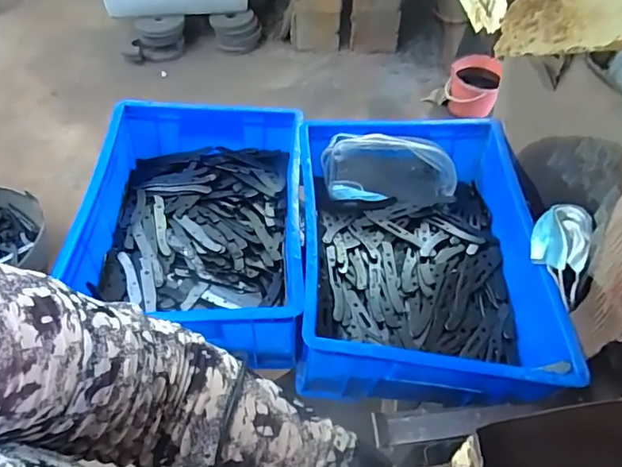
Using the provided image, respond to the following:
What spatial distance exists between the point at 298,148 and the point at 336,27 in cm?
167.1

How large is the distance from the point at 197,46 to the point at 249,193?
1679mm

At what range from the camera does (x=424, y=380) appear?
1.820 ft

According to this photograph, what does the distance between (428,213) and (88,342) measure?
612 mm

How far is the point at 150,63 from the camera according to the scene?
215.1cm

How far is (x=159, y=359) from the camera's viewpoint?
287 millimetres

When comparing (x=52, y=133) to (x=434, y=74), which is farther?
(x=434, y=74)

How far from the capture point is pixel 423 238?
75.0 centimetres

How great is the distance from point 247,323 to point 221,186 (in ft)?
1.03

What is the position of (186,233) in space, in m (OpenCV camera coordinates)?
(-0.188, 0.001, 0.736)

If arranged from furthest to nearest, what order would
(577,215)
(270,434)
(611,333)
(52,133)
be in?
1. (52,133)
2. (577,215)
3. (611,333)
4. (270,434)

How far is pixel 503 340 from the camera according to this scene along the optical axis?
0.65 m

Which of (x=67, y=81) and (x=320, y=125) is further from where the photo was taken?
(x=67, y=81)

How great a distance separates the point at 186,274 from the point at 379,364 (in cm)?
30.6

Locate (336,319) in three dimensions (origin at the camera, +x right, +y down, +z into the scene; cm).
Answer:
(3.3, 11.2, 65.1)

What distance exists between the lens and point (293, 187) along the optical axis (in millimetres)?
692

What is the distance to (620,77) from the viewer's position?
57.9cm

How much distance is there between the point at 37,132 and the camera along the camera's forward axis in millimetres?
1935

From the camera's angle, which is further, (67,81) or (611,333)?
(67,81)

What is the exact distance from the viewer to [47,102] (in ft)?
6.57

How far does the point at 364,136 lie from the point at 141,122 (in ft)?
1.20

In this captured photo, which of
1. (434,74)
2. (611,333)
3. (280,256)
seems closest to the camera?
(611,333)

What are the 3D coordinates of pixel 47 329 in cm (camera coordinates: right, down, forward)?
(-12.6, 4.6, 22.9)
